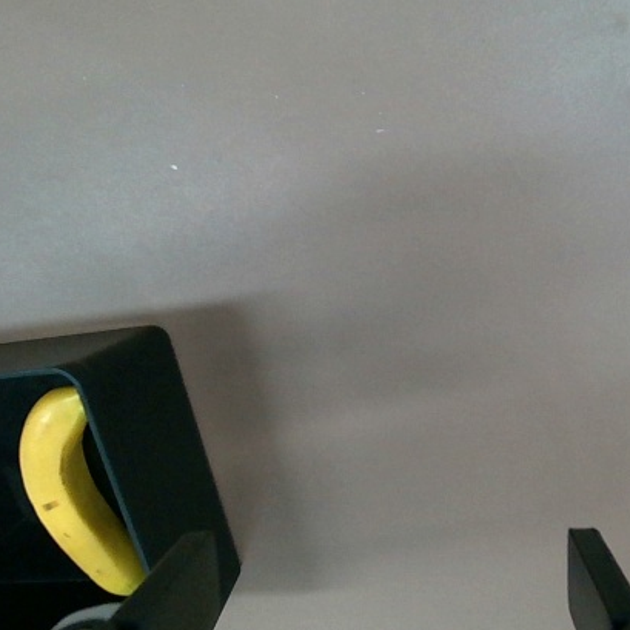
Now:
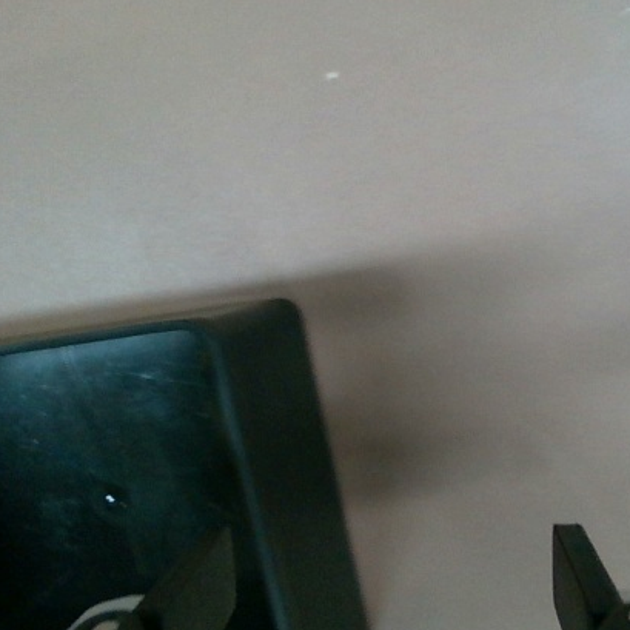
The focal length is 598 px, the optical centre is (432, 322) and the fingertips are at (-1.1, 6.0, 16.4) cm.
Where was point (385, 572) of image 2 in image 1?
[251, 486]
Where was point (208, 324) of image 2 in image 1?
[77, 366]
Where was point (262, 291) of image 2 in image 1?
[139, 319]
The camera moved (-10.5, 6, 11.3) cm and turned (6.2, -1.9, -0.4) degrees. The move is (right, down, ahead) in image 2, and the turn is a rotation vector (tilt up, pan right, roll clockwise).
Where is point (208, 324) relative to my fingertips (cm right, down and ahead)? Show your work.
Same point in image 1: (77, 366)
Lens distortion: small
Corrected for the turn = (77, 366) rotated by (-6.2, 1.9, 0.4) degrees = (98, 428)
Parallax in x = 98 - 208 = -110 px
Pixels from centre = 98 - 432 = -334 px
Depth = (focal length × move right - pixels from centre × move ahead) / parallax = (598 × (-10.5) - (-334) × 11.3) / (-110) = (-6279 - (-3774.2)) / (-110) = -2504.8 / (-110) = 22.8 cm
Right of the camera = (x - centre x) × depth / focal length = (208 - 432) × 22.8 / 598 = -8.5 cm
Down from the camera = (y - centre y) × depth / focal length = (324 - 322) × 22.8 / 598 = 0.1 cm
Offset = (right, down, depth) - fingertips = (-8.5, 0.1, 22.8) - (-1.1, 6.0, 16.4) = (-7.4, -5.9, 6.4) cm
Would closing now pinch that exact spot? no
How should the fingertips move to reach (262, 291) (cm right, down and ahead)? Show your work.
Same point in image 1: (139, 319)
Lens distortion: small
Corrected for the turn = (139, 319) rotated by (-6.2, 1.9, 0.4) degrees = (162, 382)
Parallax in x = 162 - 262 = -100 px
Pixels from centre = 162 - 432 = -270 px
Depth = (focal length × move right - pixels from centre × move ahead) / parallax = (598 × (-10.5) - (-270) × 11.3) / (-100) = (-6279 - (-3051)) / (-100) = -3228 / (-100) = 32.3 cm
Right of the camera = (x - centre x) × depth / focal length = (262 - 432) × 32.3 / 598 = -9.2 cm
Down from the camera = (y - centre y) × depth / focal length = (291 - 322) × 32.3 / 598 = -1.7 cm
Offset = (right, down, depth) - fingertips = (-9.2, -1.7, 32.3) - (-1.1, 6.0, 16.4) = (-8.1, -7.7, 15.9) cm
Would closing now pinch that exact spot? no
